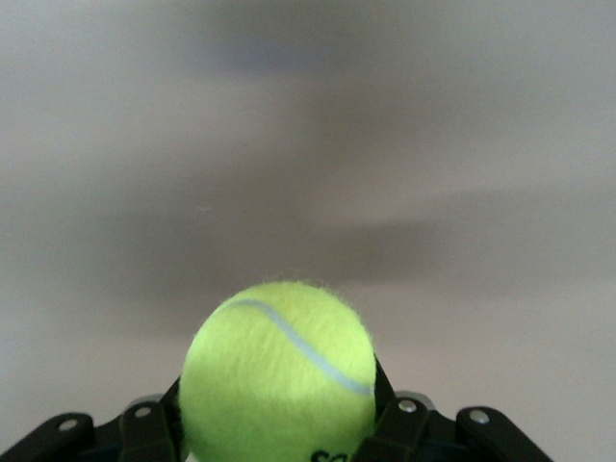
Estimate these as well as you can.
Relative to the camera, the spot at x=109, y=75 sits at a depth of one hundred seventy millimetres.
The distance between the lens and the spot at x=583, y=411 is two hundred fifty-six millimetres.
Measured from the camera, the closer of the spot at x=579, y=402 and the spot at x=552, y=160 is the spot at x=552, y=160.
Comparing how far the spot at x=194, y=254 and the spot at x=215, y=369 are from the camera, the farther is the spot at x=194, y=254.
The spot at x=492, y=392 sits two hundred fifty-nine millimetres from the camera.
